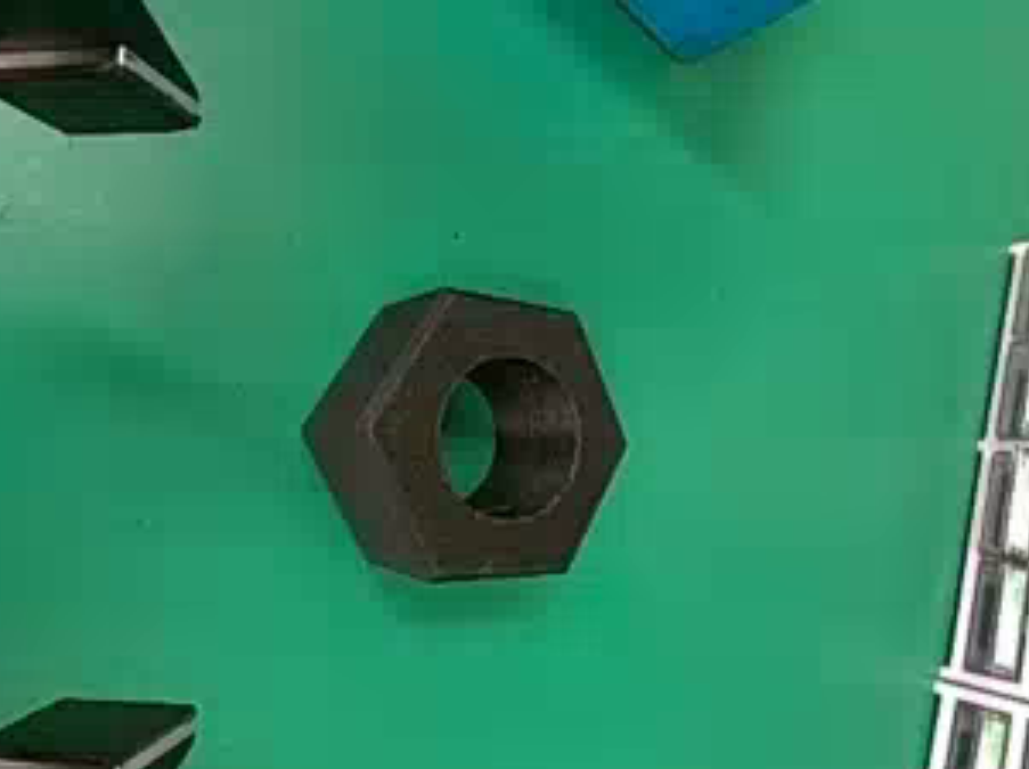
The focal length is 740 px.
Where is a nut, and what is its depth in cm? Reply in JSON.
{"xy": [408, 463], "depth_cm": 20.2}
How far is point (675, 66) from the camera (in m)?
0.339
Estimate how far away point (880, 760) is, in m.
0.443
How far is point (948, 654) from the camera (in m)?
0.494
